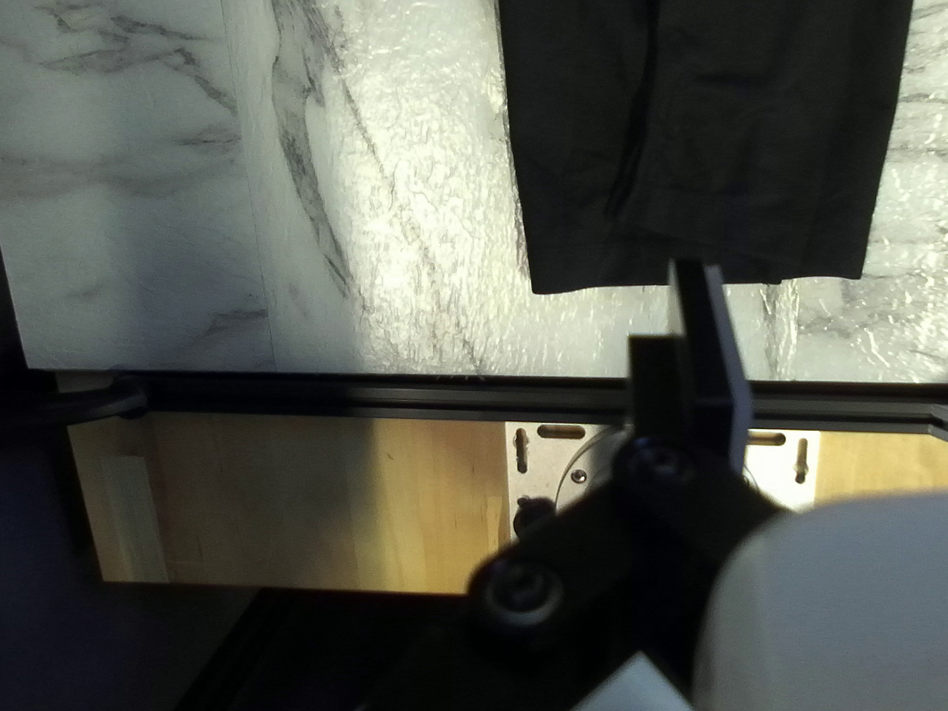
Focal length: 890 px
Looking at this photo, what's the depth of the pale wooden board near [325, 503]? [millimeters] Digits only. 574
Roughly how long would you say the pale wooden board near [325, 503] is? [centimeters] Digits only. 28.0
